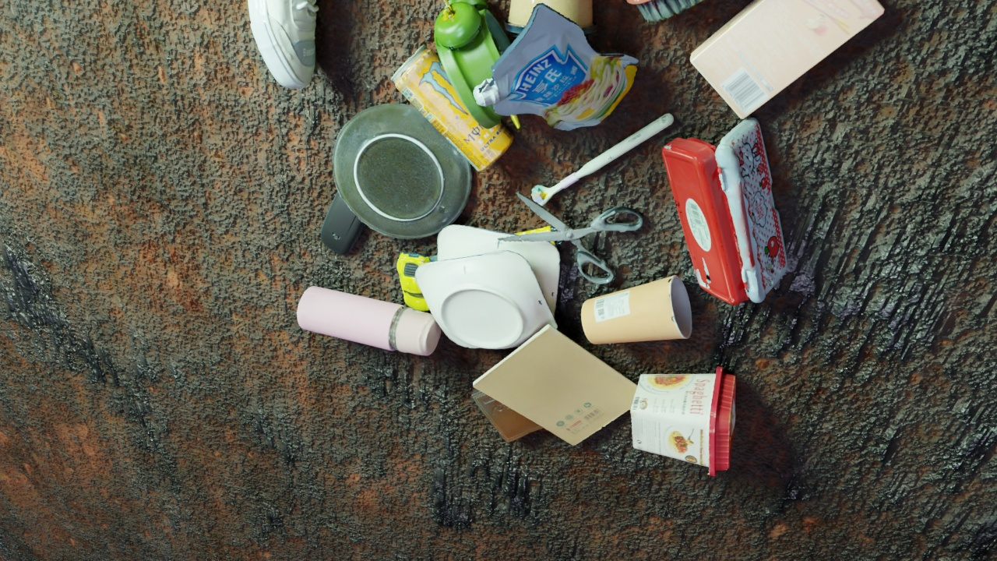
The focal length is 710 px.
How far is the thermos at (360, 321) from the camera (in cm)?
101.6
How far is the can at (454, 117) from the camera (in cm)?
80.9
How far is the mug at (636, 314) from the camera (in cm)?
89.4
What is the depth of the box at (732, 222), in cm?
79.4
